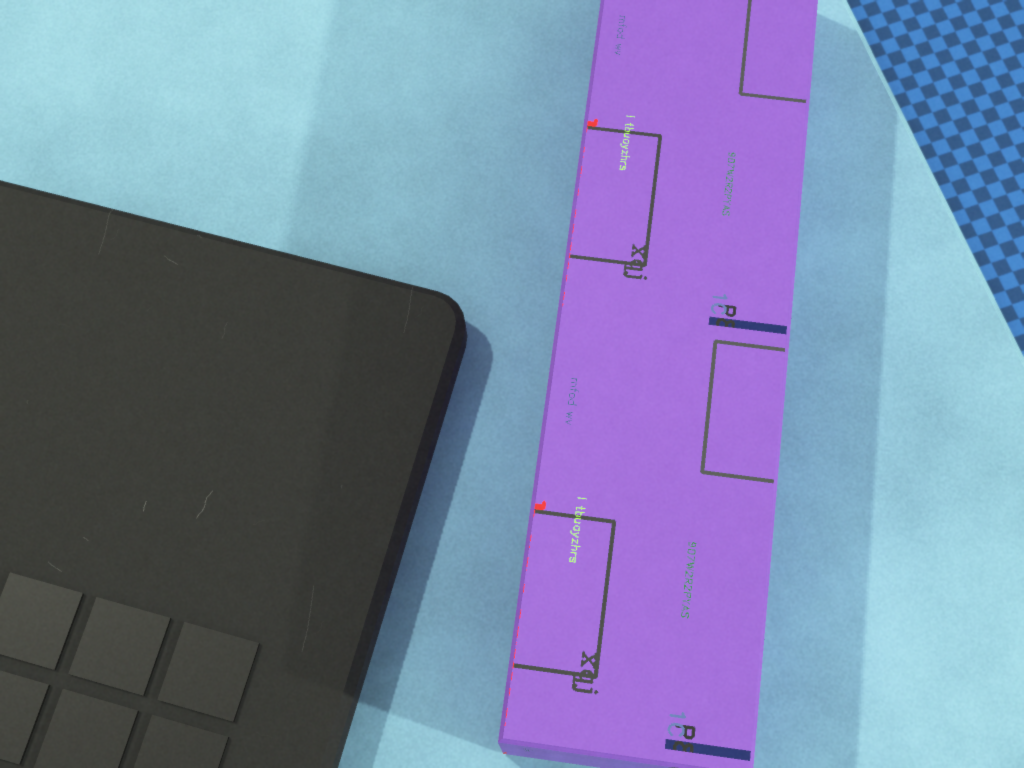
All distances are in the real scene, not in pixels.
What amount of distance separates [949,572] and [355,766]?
5.15 inches

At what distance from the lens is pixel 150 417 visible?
0.30 m

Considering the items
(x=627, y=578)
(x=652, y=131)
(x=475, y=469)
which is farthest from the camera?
(x=475, y=469)

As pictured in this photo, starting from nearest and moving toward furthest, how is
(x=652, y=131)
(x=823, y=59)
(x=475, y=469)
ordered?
1. (x=652, y=131)
2. (x=475, y=469)
3. (x=823, y=59)

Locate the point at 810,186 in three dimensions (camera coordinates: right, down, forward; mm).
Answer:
(69, -46, 323)

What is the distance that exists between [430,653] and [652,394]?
0.245 ft

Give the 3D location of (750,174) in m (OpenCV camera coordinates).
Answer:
(0.048, -0.042, 0.279)

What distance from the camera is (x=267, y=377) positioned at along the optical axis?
0.978ft

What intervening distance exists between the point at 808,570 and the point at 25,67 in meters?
0.22

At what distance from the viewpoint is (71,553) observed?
287 mm

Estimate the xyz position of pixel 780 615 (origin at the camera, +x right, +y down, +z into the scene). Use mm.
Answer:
(56, 49, 293)

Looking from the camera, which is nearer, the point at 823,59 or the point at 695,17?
the point at 695,17

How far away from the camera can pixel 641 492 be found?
26.0 cm

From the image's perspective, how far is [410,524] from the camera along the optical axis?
296 millimetres

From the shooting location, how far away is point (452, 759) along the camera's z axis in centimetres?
28.5

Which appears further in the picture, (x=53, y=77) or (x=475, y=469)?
(x=53, y=77)

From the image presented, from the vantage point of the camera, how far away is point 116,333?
0.30 meters

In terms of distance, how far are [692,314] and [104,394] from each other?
12.6 centimetres

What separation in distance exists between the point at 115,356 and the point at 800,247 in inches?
6.08

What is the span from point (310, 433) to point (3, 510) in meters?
0.07

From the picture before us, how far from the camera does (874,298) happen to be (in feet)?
1.03

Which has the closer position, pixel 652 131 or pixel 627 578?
pixel 627 578

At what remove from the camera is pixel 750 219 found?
27.6 centimetres
